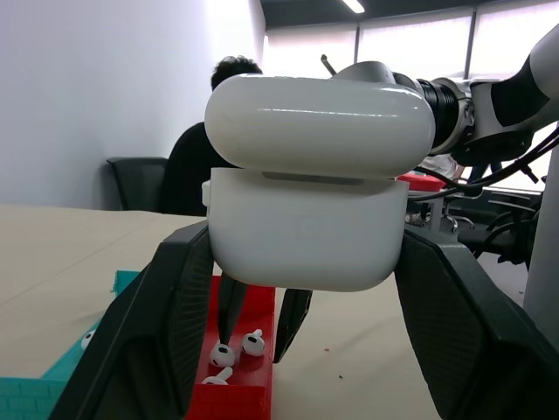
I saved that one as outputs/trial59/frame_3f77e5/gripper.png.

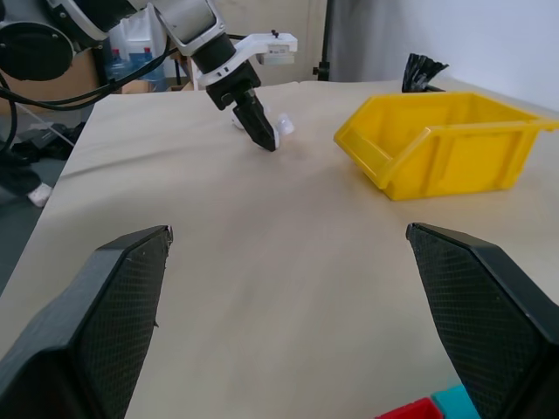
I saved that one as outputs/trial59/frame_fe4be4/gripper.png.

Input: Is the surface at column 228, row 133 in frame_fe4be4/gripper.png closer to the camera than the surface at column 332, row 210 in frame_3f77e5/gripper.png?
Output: no
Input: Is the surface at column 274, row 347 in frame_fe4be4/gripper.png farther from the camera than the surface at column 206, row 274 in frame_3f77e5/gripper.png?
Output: yes
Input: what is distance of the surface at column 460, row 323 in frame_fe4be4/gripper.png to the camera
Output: 7.6 cm
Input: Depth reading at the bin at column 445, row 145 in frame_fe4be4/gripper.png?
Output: 31.7 cm
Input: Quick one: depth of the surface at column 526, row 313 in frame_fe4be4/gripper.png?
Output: 5.9 cm
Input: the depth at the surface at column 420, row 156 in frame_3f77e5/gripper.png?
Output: 7.6 cm
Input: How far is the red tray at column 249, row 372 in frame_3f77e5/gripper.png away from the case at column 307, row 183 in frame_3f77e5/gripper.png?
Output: 19.8 cm
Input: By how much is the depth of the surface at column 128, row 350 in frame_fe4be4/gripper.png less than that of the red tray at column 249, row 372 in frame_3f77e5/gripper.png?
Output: 17.0 cm
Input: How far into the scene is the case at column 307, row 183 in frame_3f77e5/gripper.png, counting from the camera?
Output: 8.4 cm
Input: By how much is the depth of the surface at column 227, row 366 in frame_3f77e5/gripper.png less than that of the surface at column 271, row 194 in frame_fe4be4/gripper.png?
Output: 11.7 cm
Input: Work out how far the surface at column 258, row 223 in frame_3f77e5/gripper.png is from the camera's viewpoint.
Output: 8.5 cm
